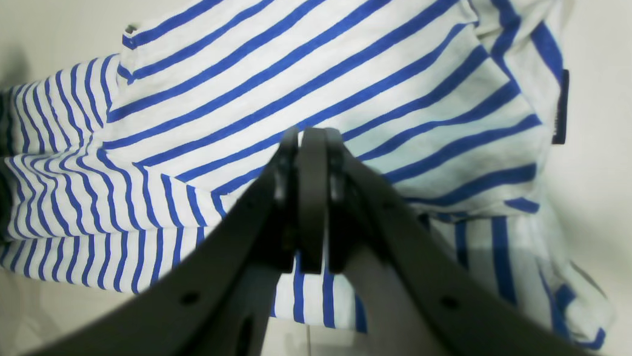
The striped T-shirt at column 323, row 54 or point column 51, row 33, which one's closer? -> striped T-shirt at column 323, row 54
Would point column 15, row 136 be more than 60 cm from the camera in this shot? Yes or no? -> no
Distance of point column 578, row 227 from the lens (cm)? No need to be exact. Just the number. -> 15
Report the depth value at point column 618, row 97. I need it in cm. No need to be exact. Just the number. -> 15
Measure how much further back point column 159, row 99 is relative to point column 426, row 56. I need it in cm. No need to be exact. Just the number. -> 7
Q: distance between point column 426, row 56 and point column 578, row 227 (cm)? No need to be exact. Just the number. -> 11
